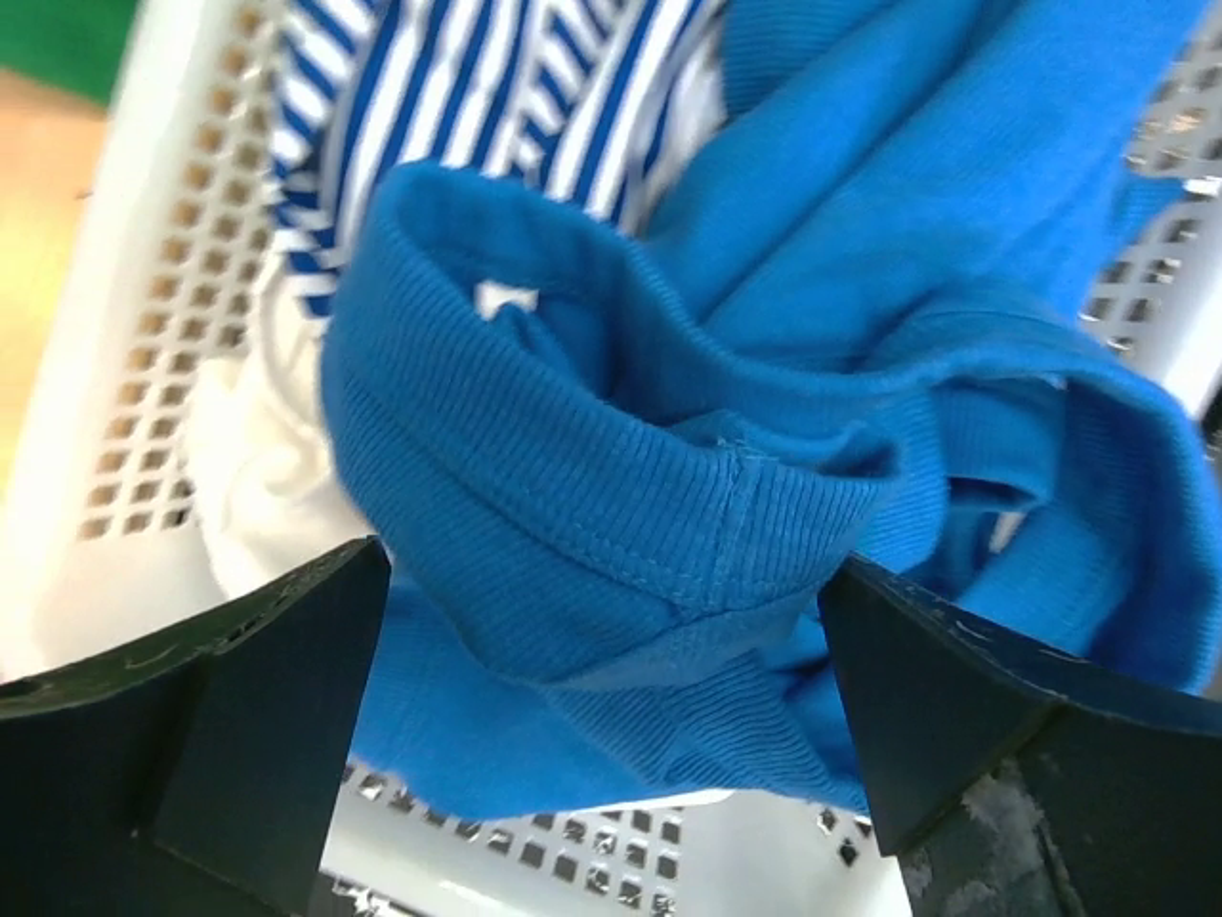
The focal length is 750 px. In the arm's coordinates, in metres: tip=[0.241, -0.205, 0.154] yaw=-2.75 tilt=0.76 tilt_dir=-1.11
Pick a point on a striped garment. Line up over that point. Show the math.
Striped garment: at (587, 100)
Going straight down, the gripper lands at: (604, 562)
Error right in the image ~ -0.007 m
Error up in the image ~ 0.097 m
Image right, in the arm's axes = (cos(yaw), sin(yaw)) = (cos(-2.75), sin(-2.75)) = (-0.924, -0.382)
Image up, in the arm's axes = (-sin(yaw), cos(yaw)) = (0.382, -0.924)
Move = error right * image right + error up * image up = -0.007 * (-0.924, -0.382) + 0.097 * (0.382, -0.924) = (0.044, -0.087) m
New position = tip + move = (0.241, -0.205) + (0.044, -0.087) = (0.285, -0.292) m
Distance to move = sqrt(0.044**2 + (-0.087)**2) = 0.097 m
Already lined up (within 0.02 m)? 0.097 >= 0.02, so no
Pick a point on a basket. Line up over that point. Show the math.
Basket: at (104, 562)
Going straight down, the gripper lands at: (604, 562)
Error right in the image ~ -0.154 m
Error up in the image ~ -0.019 m
Image right, in the arm's axes = (cos(yaw), sin(yaw)) = (cos(-2.75), sin(-2.75)) = (-0.924, -0.382)
Image up, in the arm's axes = (-sin(yaw), cos(yaw)) = (0.382, -0.924)
Move = error right * image right + error up * image up = -0.154 * (-0.924, -0.382) + (-0.019) * (0.382, -0.924) = (0.135, 0.076) m
New position = tip + move = (0.241, -0.205) + (0.135, 0.076) = (0.376, -0.129) m
Distance to move = sqrt(0.135**2 + 0.076**2) = 0.155 m
Already lined up (within 0.02 m)? 0.155 >= 0.02, so no
